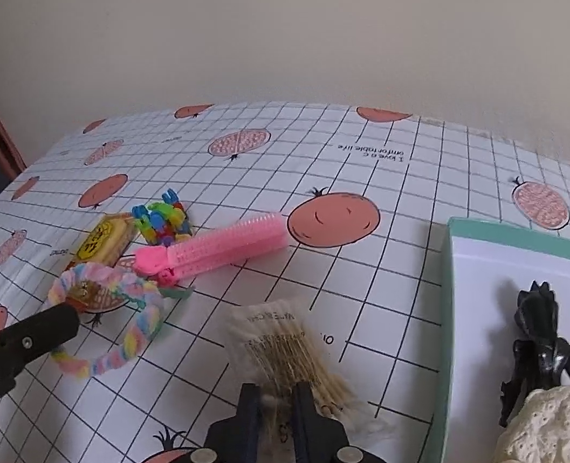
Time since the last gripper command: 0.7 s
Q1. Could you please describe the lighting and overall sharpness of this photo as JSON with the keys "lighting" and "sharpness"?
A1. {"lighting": "soft and somewhat dim", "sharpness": "slightly soft"}

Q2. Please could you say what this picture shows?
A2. A gripper reaches over a table covered with a printed grid-pattern cloth, where several small items lie beside an open container.

Q3. Next: point (x=193, y=233) or point (x=16, y=330), which is closer to the camera? Tell me briefly.
A3. Point (x=16, y=330), it seems.

Q4. Can you tell me whether point (x=418, y=243) or point (x=156, y=154) is closer to the camera? Tell me briefly.
A4. Point (x=418, y=243), I think.

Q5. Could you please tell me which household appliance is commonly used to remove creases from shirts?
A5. An iron

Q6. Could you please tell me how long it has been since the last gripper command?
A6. 0.7 seconds

Q7. What distance is point (x=460, y=210) from the camera at in meters? Tell me briefly.
A7. Somewhere near 0.245 m.

Q8. Is it point (x=293, y=56) or the swab bag at (x=287, y=357) that's farther from the camera? Answer in a sentence.
A8. Point (x=293, y=56) is the more distant one.

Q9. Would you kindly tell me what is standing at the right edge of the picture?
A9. It is a white open container with a green rim, holding a black item and a cream-coloured item.

